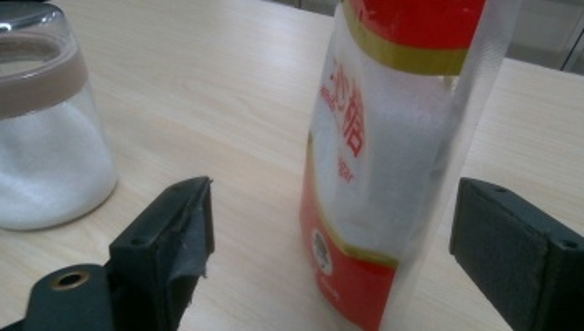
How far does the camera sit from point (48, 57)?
0.192 metres

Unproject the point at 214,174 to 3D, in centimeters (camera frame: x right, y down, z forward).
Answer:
(-5.7, 0.7, 26.6)

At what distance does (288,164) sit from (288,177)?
0.056ft

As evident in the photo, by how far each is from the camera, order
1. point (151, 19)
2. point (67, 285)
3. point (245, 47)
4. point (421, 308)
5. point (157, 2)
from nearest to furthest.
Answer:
point (67, 285) < point (421, 308) < point (245, 47) < point (151, 19) < point (157, 2)

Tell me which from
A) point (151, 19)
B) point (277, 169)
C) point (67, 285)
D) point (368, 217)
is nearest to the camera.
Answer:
point (67, 285)

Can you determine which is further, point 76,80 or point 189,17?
point 189,17

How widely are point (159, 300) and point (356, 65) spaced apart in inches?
3.46

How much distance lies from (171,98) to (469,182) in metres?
0.318

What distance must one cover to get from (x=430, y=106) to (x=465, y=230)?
0.111ft

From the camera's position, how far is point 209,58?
0.439 metres

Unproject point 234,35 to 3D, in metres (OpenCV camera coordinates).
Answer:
(-0.080, -0.181, 0.508)

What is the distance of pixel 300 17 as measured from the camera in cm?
59.9

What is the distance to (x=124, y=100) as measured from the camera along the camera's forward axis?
13.76 inches

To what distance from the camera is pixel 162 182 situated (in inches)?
10.04

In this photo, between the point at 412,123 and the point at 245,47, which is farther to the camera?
the point at 245,47

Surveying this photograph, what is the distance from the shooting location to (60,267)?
195 mm

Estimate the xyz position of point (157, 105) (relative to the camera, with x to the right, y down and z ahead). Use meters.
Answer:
(-0.127, -0.057, 0.345)

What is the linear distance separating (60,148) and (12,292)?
3.00 inches

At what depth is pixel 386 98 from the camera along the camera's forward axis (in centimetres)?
10.2

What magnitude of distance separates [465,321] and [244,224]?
0.136 m

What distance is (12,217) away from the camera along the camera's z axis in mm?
204

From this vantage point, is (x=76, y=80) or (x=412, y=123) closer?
(x=412, y=123)

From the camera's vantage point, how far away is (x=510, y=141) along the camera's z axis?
12.94 inches
